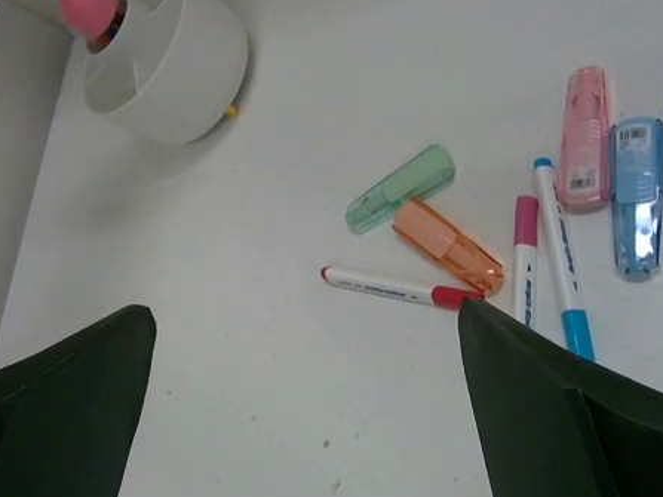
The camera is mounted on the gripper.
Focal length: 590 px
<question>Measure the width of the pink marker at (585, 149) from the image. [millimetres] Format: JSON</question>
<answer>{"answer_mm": 23}</answer>
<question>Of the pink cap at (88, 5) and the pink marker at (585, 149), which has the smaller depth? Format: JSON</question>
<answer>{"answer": "pink marker"}</answer>
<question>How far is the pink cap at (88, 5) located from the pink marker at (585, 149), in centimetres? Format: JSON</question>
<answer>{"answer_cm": 37.8}</answer>
